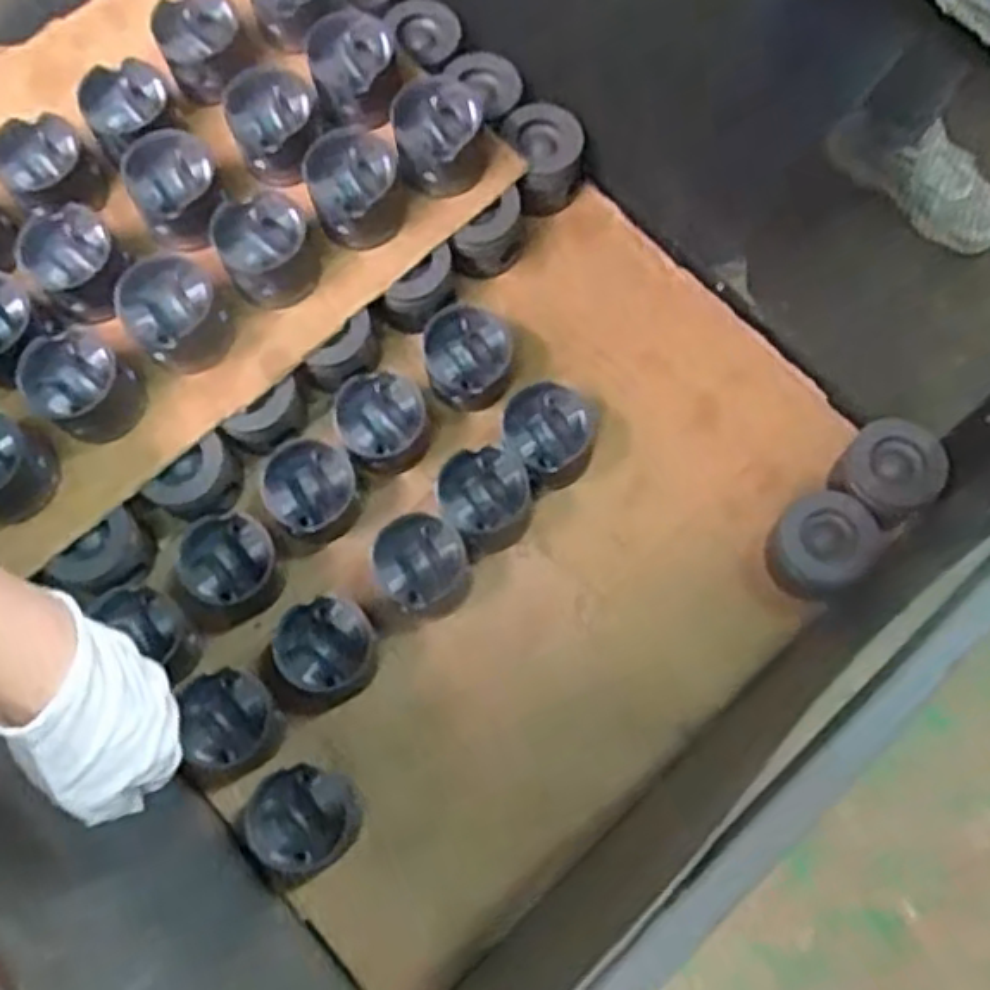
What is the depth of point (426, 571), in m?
0.920
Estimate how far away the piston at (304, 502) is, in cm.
99.8
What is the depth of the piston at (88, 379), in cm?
94.2
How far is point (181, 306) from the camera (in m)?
0.918
